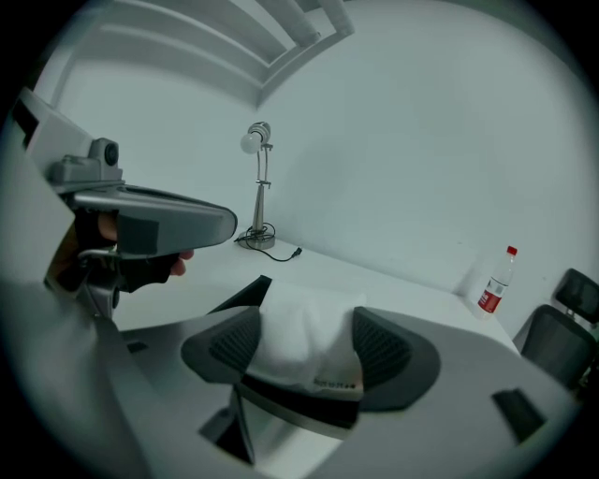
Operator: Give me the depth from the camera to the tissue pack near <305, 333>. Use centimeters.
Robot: 8.5
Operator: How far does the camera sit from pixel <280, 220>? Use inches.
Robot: 25.8
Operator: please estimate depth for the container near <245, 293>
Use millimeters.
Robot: 170
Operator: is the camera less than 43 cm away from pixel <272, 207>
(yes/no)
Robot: No.
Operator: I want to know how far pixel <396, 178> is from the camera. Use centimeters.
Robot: 39.0
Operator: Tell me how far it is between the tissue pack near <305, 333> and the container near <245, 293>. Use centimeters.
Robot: 11.5
